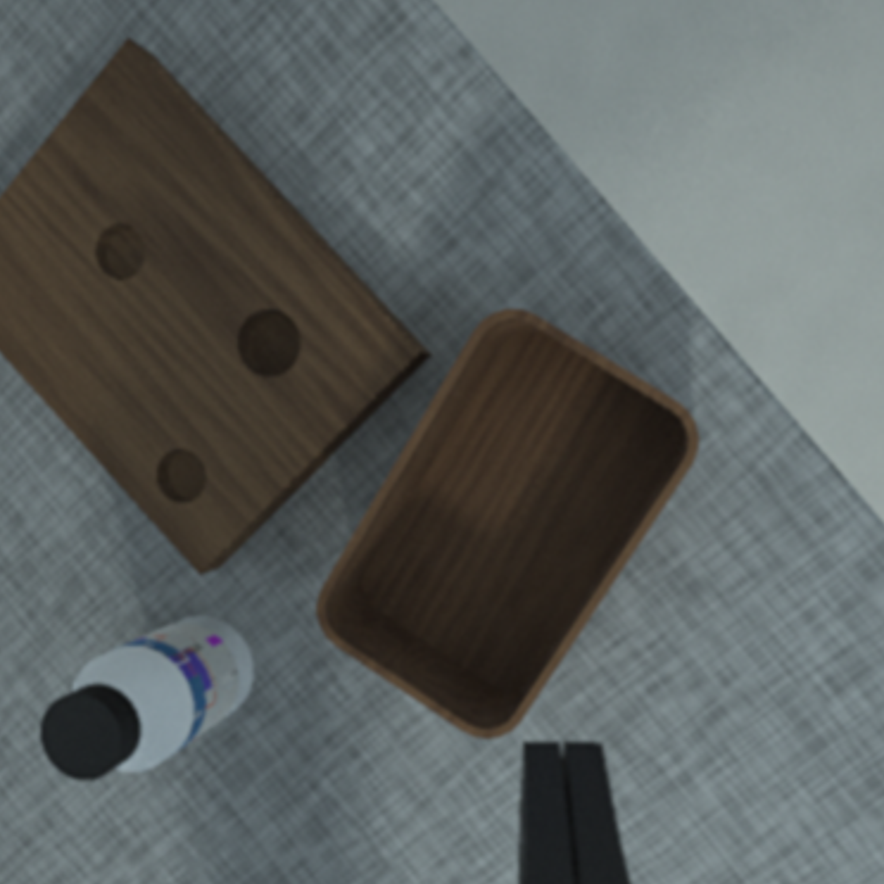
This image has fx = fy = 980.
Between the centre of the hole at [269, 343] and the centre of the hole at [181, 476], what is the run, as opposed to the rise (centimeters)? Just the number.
6.4
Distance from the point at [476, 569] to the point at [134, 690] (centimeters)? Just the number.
13.4
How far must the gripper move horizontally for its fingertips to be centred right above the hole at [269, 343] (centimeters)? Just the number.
15.1
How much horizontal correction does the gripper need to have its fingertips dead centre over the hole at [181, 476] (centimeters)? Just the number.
17.2
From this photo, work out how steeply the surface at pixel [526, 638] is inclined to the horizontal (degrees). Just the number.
0
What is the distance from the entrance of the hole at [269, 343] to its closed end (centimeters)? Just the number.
1.7
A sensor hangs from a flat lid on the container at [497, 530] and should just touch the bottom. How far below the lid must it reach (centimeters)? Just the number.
5.0
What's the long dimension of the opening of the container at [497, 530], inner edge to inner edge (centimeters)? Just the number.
12.6
